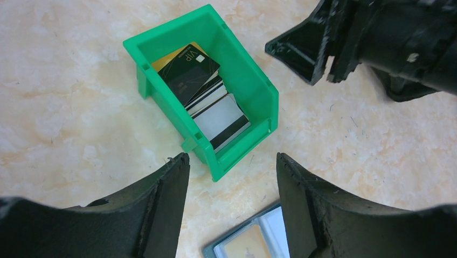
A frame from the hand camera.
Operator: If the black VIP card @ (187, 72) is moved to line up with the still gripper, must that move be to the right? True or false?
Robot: true
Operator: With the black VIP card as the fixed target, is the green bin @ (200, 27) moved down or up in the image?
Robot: down
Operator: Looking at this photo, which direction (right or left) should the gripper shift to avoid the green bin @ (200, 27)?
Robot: right
